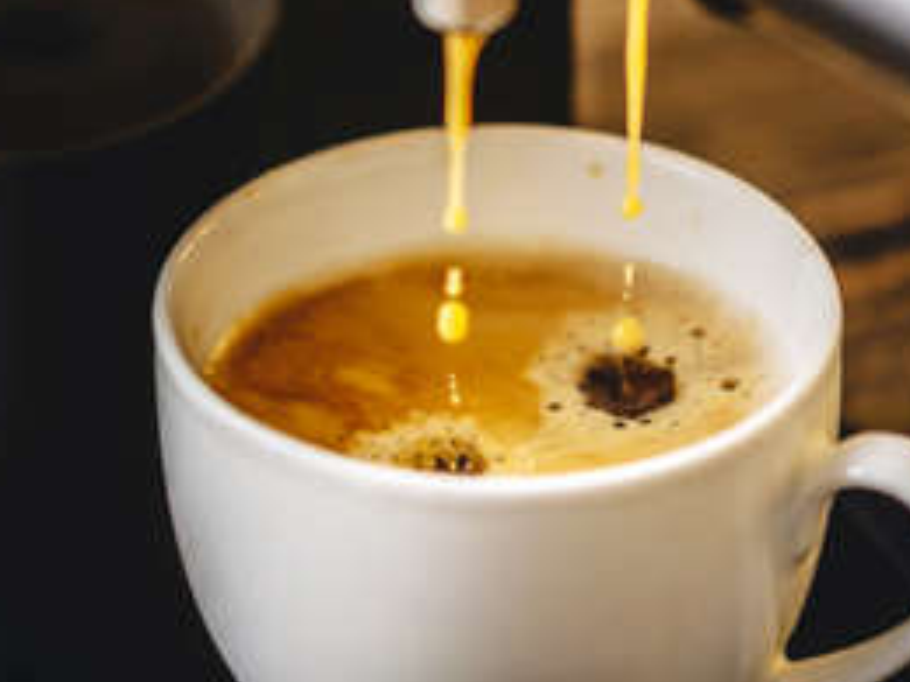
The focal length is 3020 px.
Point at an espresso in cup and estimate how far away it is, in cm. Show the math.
Position in the image: (505, 365)
Opposite edges: (204, 372), (771, 358)
Apparent size = √((771 − 204)² + (372 − 358)²) = 567 px
Real size ≈ 6.4 cm
Distance from the camera = focal length × real size / apparent size = 3020 × 6.4 / 567 = 34.1 cm
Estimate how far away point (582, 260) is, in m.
0.362
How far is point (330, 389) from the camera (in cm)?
34.0
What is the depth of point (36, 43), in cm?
35.0
